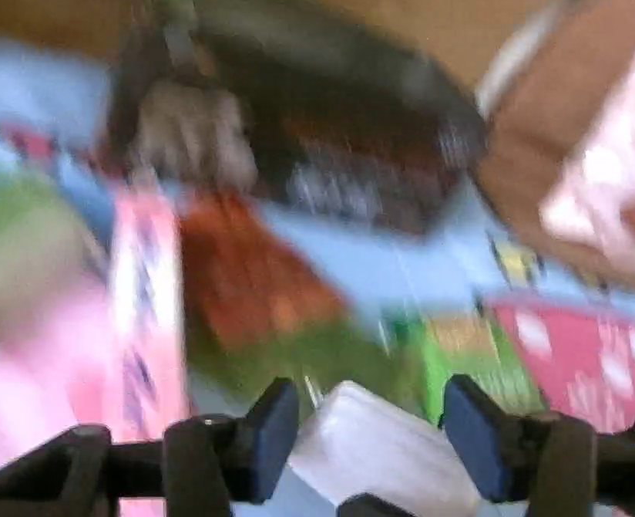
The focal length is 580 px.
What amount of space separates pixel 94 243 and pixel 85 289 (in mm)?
19

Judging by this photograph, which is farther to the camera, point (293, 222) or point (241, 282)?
point (293, 222)

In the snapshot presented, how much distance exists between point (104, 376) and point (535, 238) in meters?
0.33

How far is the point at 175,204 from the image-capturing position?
26.0cm

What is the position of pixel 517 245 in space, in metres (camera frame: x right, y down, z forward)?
(0.141, -0.009, 0.389)

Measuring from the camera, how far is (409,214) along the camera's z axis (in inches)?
12.43

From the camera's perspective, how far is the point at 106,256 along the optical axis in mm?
217

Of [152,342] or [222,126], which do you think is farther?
[222,126]

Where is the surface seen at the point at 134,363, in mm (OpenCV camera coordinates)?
(-56, 31, 166)

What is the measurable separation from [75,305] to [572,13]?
1.346ft

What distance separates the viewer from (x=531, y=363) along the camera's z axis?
0.29 metres

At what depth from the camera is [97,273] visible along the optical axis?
20.8cm

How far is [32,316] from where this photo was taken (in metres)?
0.18

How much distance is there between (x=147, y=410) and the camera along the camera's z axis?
158 mm

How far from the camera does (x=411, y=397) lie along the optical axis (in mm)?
222

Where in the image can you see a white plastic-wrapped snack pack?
(381, 457)

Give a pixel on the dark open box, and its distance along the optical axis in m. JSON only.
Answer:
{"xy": [334, 128], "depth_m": 0.268}

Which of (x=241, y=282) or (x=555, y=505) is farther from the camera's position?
(x=241, y=282)

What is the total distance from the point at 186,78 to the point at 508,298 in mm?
219
